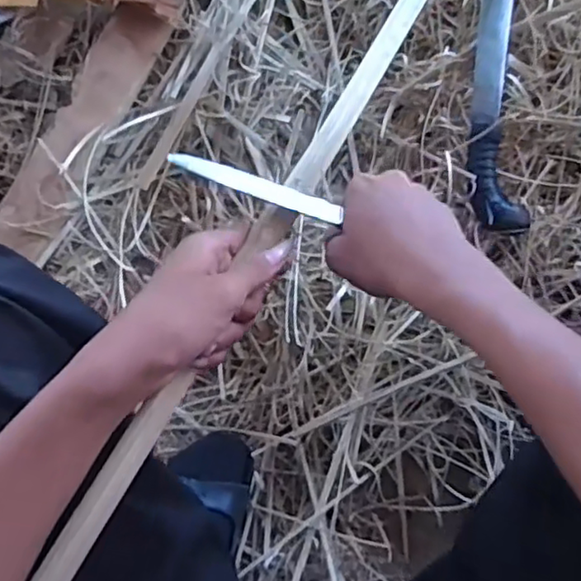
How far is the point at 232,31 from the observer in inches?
28.25

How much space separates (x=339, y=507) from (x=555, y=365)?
1.415ft

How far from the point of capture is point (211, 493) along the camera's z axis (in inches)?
25.72

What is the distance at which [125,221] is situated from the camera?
0.74m

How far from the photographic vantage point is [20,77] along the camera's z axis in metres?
0.74

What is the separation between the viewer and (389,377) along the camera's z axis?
26.95 inches

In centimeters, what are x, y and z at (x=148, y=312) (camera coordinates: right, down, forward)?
(-8.0, 1.0, 35.9)

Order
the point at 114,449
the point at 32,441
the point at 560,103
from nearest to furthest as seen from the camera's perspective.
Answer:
the point at 32,441, the point at 114,449, the point at 560,103

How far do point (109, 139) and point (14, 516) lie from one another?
0.50 m

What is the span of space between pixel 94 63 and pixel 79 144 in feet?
0.37

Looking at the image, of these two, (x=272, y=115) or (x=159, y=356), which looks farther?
(x=272, y=115)

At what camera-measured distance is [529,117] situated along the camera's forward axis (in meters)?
0.67

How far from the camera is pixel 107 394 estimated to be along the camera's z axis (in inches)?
13.73

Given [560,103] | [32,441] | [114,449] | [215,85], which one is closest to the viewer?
[32,441]

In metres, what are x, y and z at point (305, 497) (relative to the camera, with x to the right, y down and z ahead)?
(0.018, 0.217, 0.697)

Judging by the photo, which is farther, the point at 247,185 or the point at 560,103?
the point at 560,103

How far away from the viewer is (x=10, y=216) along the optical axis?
0.72m

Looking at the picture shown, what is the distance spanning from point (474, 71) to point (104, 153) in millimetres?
453

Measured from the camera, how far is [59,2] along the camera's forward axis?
763 millimetres

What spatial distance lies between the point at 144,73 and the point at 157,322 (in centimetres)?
52.4

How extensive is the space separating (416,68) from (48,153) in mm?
449

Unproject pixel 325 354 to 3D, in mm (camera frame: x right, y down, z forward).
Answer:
(40, 68, 702)
